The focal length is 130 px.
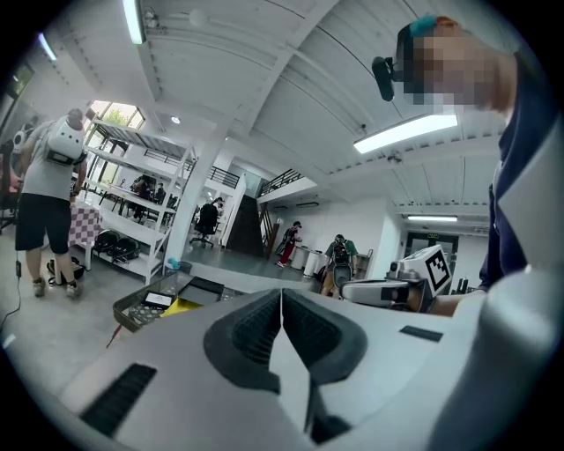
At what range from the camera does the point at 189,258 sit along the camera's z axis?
6.630 feet

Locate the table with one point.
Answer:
(85, 225)

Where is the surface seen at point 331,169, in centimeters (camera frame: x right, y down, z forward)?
(110.7, -121.6, 267.6)

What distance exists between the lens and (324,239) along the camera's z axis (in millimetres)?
3938

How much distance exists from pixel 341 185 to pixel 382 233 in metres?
1.541

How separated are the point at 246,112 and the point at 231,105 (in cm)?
27.8

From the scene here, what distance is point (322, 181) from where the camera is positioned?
2.901m

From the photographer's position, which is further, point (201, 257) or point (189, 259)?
point (201, 257)

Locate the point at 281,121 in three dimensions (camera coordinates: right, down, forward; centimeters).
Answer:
(0.6, -166.0, 179.8)

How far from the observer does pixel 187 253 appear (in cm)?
220.6

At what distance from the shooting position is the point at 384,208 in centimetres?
268.0

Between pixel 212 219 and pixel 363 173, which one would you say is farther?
pixel 212 219

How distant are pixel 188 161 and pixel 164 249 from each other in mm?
1494

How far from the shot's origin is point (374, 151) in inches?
68.17

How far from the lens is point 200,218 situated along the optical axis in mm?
3340

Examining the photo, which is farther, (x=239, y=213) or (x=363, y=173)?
(x=239, y=213)

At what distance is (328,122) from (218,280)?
3092 millimetres

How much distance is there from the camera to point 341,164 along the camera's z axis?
7.837 ft
